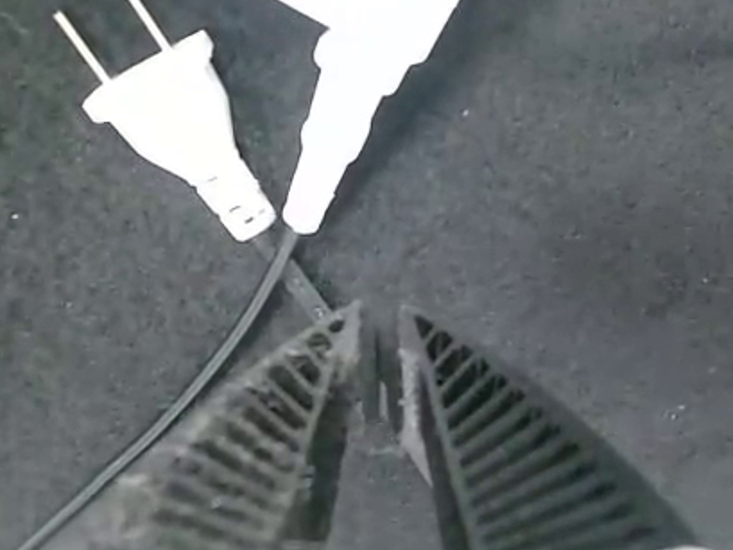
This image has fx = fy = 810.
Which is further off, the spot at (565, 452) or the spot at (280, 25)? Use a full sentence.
Between the spot at (565, 452) and the spot at (280, 25), the greater distance from the camera belongs to the spot at (280, 25).
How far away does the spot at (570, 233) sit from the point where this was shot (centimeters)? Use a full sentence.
The estimated depth of the spot at (570, 233) from the camera is 16.6 centimeters.
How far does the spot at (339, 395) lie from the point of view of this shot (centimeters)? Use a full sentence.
The photo places the spot at (339, 395) at a depth of 11.6 centimeters.
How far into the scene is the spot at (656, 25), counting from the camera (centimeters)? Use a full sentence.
The estimated depth of the spot at (656, 25) from the camera is 14.8 centimeters.
